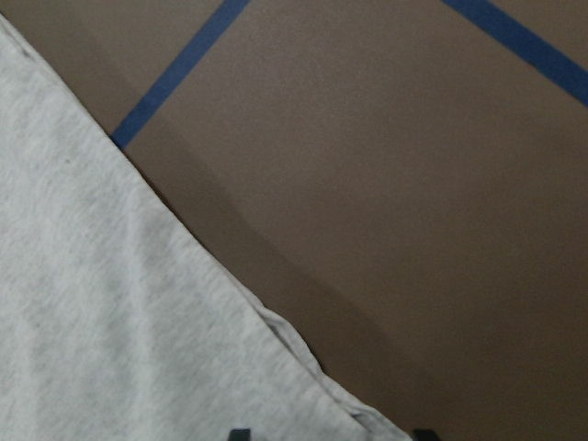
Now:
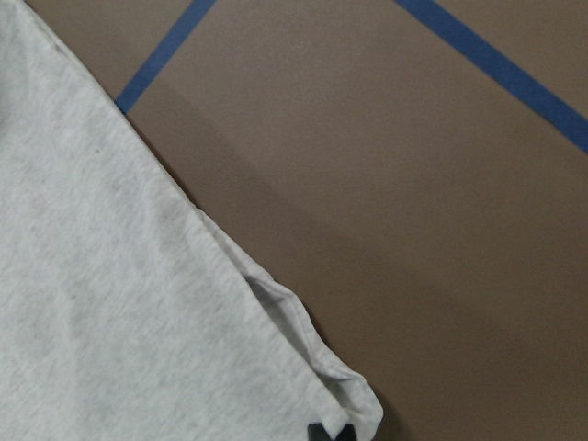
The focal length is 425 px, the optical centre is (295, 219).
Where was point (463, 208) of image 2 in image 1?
[537, 243]
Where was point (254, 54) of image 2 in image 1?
[287, 65]
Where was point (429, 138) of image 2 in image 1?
[494, 161]
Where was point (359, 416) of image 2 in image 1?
out of view
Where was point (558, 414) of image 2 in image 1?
out of view
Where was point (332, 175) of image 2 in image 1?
[378, 202]
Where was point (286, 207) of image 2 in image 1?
[323, 238]
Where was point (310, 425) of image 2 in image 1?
out of view
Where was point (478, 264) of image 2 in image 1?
[557, 311]
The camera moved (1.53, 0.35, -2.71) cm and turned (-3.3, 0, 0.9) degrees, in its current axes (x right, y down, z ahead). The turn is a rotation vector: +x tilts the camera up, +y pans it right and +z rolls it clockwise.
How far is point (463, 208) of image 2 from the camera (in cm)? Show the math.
Same point in image 1: (537, 243)
Lens distortion: small
With the camera's turn undone = (537, 243) rotated by (3.3, 0, -0.9) degrees = (537, 215)
Disparity in x = 537 - 463 = 74 px
Pixels from centre = 537 - 295 = 242 px
Depth = (focal length × move right - pixels from centre × move ahead) / disparity = (425 × 1.53 - 242 × (-2.71)) / 74 = (650.25 - (-655.82)) / 74 = 1306.07 / 74 = 17.6 cm
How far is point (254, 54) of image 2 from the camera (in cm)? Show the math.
Same point in image 1: (287, 65)
Lens distortion: small
With the camera's turn undone = (287, 65) rotated by (3.3, 0, -0.9) degrees = (284, 37)
Disparity in x = 284 - 254 = 30 px
Pixels from centre = 284 - 295 = -11 px
Depth = (focal length × move right - pixels from centre × move ahead) / disparity = (425 × 1.53 - (-11) × (-2.71)) / 30 = (650.25 - 29.81) / 30 = 620.44 / 30 = 20.7 cm
